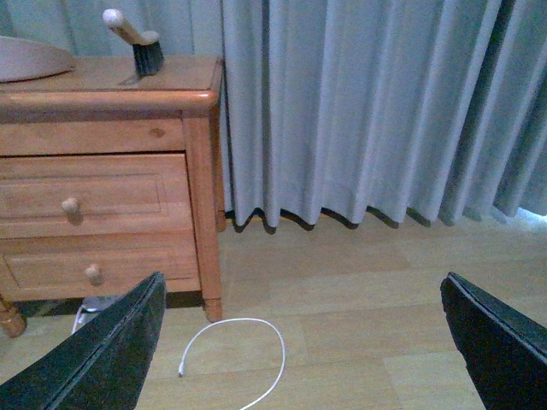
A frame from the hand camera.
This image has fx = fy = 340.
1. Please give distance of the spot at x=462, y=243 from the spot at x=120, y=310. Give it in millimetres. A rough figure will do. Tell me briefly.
That's roughly 1153mm.
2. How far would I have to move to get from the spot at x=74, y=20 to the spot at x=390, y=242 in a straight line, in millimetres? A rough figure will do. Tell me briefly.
Looks like 991mm.
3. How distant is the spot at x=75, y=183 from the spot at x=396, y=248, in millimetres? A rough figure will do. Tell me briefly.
860mm or so.
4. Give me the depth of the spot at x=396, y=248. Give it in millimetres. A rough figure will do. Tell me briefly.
Roughly 1030mm from the viewpoint.
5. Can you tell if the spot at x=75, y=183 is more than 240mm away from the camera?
yes
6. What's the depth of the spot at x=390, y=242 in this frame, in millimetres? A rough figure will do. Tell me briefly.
The camera is 1054mm from the spot at x=390, y=242.
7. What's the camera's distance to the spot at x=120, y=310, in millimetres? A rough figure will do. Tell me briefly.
81mm.
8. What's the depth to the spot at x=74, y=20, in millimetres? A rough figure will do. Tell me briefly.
The spot at x=74, y=20 sits about 713mm away.
